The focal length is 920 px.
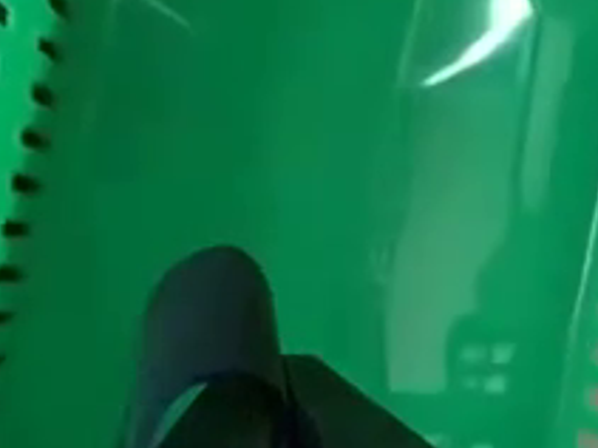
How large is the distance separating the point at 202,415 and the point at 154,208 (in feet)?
0.210

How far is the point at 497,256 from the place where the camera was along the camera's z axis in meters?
0.150

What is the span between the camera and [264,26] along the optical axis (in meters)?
0.148

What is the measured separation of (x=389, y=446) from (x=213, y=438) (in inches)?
0.60

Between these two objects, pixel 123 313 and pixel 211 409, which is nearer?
pixel 211 409

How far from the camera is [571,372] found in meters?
0.150

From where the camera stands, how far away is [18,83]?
125mm

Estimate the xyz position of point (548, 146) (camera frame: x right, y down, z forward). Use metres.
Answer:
(0.039, -0.012, 0.151)

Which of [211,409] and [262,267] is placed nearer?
[211,409]

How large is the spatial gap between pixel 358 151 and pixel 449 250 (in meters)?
0.021

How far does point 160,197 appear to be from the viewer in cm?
14.5

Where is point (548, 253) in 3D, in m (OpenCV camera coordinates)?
(0.039, 0.005, 0.151)

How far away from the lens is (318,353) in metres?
0.147

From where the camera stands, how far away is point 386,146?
149 mm

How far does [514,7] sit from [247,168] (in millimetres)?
49

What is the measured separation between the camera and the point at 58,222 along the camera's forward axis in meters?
0.141

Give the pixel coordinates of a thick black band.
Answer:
(208,316)
